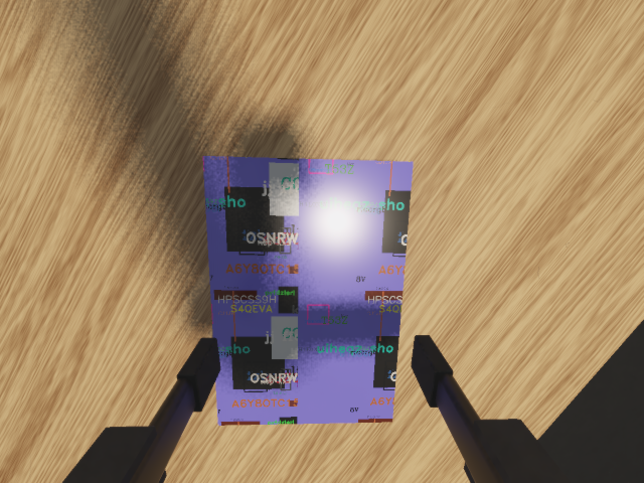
**can u tell if pixel (21, 232) is left or right of gripper**
left

**can u tell if pixel (593, 249) is left or right of gripper**
right

**The book: how far in front of the fingers, along the direction the hand points? In meters, please. Number only.**
0.038

**The book relative to the end effector axis, up/down, as seen from the wrist camera? In meters, please.**
up: 0.021

**How far is pixel (313, 252) in front of your fingers, counting only the direction they point? In meters, please. Number only.**
0.041

**Across and up/down, how far is pixel (313, 252) from where the TCP is pointing? In meters, please.**
left: 0.002, up: 0.046

